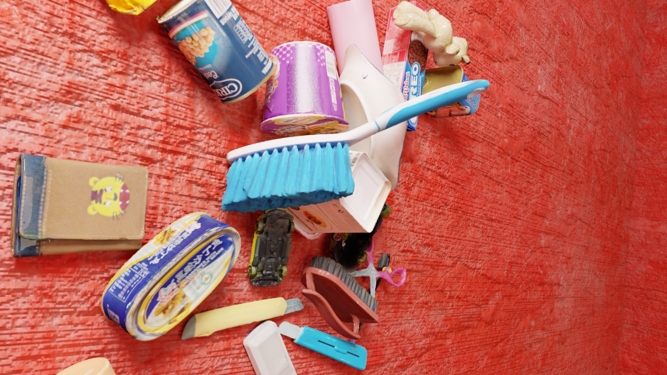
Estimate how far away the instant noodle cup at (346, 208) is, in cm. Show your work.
Edges: (308, 238), (382, 172)
Actual span across the view ≈ 12.9 cm
Span in pixels = √((382 - 308)² + (238 - 172)²) = 99 px
Focal length ≈ 480 px
Depth = focal length · actual span / span in pixels = 480 · 12.9 / 99 = 62.5 cm
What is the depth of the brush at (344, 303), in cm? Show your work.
Edges: (312, 258), (377, 322)
Actual span across the view ≈ 13.0 cm
Span in pixels = √((377 - 312)² + (322 - 258)²) = 91 px
Depth = focal length · actual span / span in pixels = 480 · 13.0 / 91 = 68.6 cm
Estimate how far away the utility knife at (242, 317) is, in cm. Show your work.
Edges: (183, 329), (300, 300)
Actual span across the view ≈ 15.1 cm
Span in pixels = √((300 - 183)² + (329 - 300)²) = 121 px
Depth = focal length · actual span / span in pixels = 480 · 15.1 / 121 = 59.9 cm
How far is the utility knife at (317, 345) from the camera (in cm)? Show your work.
Edges: (278, 327), (366, 360)
Actual span across the view ≈ 13.6 cm
Span in pixels = √((366 - 278)² + (360 - 327)²) = 94 px
Depth = focal length · actual span / span in pixels = 480 · 13.6 / 94 = 69.4 cm
